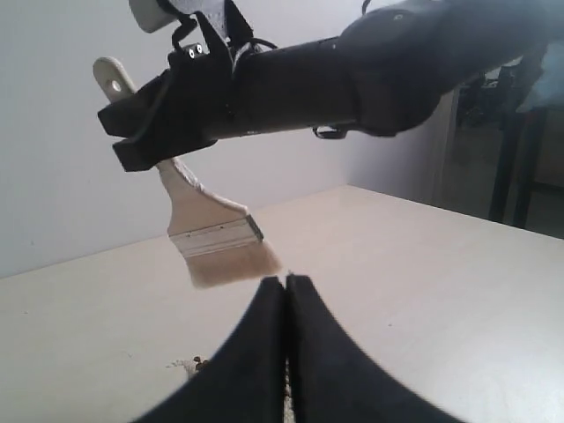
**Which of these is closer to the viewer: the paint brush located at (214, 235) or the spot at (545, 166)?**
paint brush located at (214, 235)

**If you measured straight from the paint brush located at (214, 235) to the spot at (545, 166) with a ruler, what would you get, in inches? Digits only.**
47.6

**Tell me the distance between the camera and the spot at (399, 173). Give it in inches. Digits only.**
49.0

